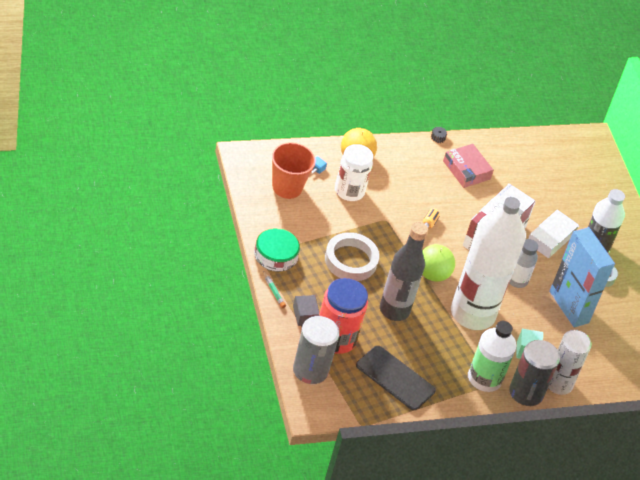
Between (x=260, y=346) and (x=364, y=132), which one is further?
(x=260, y=346)

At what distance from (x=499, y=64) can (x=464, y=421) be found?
7.894ft

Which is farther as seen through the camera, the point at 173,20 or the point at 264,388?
the point at 173,20

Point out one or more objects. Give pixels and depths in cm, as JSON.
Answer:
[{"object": "jar", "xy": [345, 311], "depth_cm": 327.5}, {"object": "bottle", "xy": [493, 358], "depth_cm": 329.5}]

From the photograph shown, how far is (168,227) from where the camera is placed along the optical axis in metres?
4.59

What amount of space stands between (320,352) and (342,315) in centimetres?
8.7

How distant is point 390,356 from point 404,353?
3.4cm

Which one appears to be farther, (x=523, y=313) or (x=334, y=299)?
(x=523, y=313)

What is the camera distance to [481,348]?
3306 mm

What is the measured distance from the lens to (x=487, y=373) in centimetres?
332.8

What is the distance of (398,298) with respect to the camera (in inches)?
133.62

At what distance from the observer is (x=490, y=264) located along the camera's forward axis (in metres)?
3.32

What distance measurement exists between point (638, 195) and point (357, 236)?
2.073 feet

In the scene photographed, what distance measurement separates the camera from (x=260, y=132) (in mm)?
4865

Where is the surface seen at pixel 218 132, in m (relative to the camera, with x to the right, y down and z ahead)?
(-0.267, -0.283, 4.840)

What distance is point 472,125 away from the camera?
5.01m

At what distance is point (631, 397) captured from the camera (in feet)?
11.20

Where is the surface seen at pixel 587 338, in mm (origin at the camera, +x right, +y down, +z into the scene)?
(482, 178, 3313)
